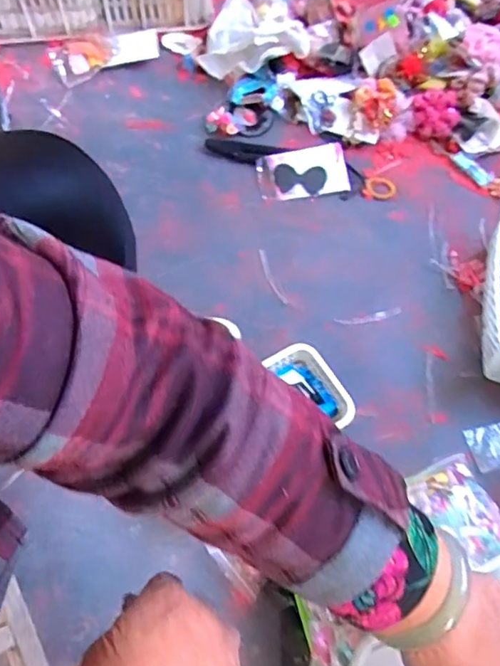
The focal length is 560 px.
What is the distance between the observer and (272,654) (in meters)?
0.663

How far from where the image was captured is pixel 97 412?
0.733 ft

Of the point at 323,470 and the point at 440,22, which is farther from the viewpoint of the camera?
the point at 440,22

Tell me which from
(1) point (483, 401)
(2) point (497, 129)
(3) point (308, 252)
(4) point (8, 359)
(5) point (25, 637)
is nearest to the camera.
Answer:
(4) point (8, 359)

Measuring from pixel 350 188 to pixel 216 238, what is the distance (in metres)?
0.245

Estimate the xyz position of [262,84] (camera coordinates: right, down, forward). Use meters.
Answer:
(0.022, -0.447, 0.996)

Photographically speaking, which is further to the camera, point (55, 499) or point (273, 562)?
point (55, 499)

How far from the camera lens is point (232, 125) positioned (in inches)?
38.58

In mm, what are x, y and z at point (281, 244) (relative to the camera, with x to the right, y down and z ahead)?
(51, -144, 905)

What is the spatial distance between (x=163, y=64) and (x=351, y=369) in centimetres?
67.6

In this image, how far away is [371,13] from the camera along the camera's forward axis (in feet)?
3.211

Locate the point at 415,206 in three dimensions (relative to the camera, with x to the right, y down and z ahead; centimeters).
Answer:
(28.1, -21.5, 94.7)

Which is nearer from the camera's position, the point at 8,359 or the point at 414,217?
the point at 8,359

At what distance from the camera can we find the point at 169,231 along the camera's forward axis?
924mm

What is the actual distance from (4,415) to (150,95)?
0.963 metres

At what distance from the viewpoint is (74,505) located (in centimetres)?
72.7

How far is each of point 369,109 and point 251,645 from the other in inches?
32.75

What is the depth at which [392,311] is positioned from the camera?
85.5 centimetres

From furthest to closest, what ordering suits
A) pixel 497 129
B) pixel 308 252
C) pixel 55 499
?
pixel 497 129 > pixel 308 252 > pixel 55 499

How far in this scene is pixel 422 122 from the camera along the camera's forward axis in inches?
38.46

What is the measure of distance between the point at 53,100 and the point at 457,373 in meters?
0.825

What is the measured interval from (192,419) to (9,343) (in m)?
0.092

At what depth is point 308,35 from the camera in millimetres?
1003
